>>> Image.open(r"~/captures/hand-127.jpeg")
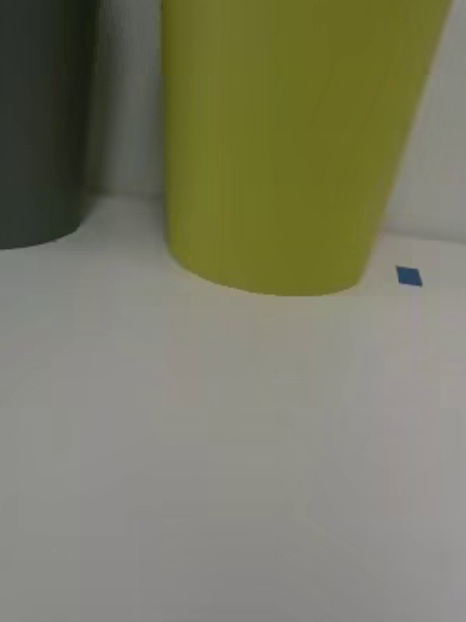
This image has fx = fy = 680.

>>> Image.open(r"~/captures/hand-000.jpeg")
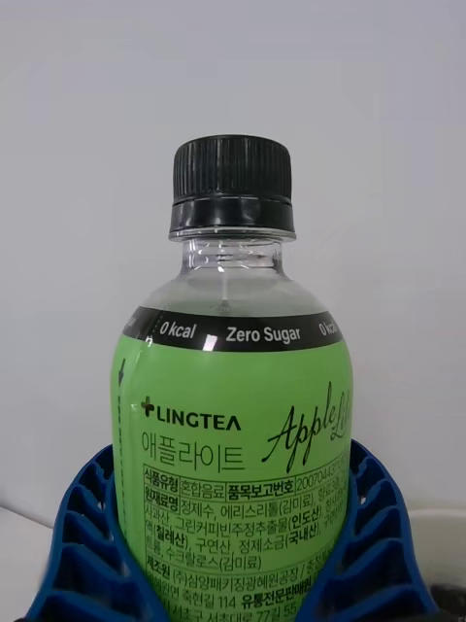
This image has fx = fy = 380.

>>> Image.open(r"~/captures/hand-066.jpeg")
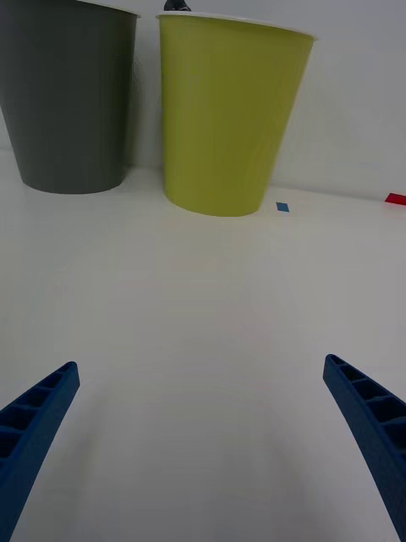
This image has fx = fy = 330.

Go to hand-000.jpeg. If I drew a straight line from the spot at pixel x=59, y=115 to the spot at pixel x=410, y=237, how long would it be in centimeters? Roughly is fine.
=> 34cm.
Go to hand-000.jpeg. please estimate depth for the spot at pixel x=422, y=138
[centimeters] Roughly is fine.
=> 25cm.
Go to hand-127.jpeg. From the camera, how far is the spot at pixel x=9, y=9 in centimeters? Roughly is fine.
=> 43cm.
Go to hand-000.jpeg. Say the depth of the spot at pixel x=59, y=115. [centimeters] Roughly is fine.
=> 37cm.
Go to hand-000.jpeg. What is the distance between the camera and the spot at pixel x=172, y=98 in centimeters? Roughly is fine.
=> 32cm.
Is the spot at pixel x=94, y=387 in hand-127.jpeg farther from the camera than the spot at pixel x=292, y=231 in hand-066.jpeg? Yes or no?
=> No.
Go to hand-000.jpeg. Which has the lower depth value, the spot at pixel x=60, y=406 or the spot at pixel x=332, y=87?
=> The spot at pixel x=332, y=87.
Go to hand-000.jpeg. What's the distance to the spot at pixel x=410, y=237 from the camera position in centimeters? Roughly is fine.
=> 26cm.
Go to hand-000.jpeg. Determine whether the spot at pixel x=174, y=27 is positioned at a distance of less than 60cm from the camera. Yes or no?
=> Yes.
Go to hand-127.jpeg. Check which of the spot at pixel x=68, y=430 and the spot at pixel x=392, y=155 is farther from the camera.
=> The spot at pixel x=392, y=155.
